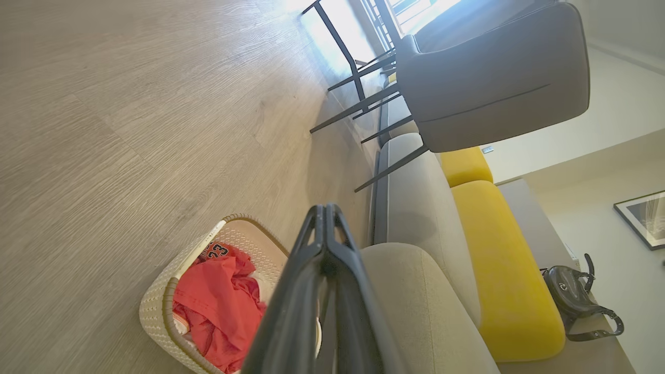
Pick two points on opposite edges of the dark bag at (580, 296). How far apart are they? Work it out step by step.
Physical span ≈ 42.0 cm
Opposite edges: (569, 267), (598, 338)
Span in pixels = sqrt((598 - 569)^2 + (338 - 267)^2) = 77 px
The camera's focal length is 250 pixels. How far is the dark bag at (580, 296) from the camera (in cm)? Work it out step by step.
Depth = focal length * physical span / span in pixels = 250 * 42.0 / 77 = 136.4 cm
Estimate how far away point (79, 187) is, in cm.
39.0
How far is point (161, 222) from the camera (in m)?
0.484
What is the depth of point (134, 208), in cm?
45.3
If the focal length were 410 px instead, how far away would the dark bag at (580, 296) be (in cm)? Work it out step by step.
Depth = focal length * physical span / span in pixels = 410 * 42.0 / 77 = 223.6 cm
